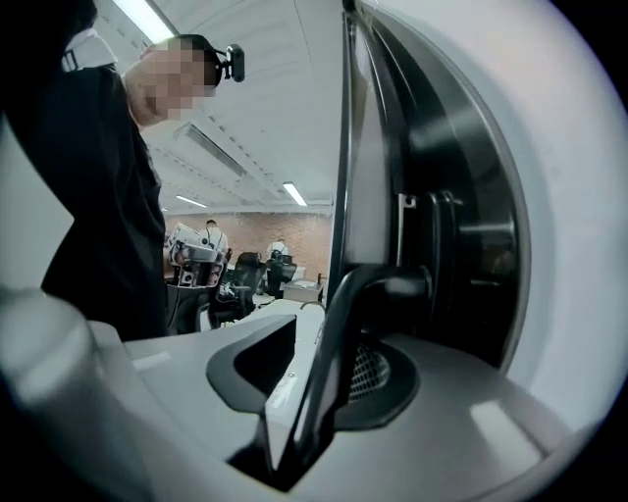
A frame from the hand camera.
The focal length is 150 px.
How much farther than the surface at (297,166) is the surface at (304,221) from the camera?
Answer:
1.56 metres
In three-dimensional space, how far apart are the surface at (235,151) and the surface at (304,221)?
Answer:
2.44 metres
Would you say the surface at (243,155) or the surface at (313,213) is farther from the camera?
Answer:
The surface at (313,213)
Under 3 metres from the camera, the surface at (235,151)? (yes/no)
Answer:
Yes
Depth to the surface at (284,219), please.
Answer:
4.16 metres
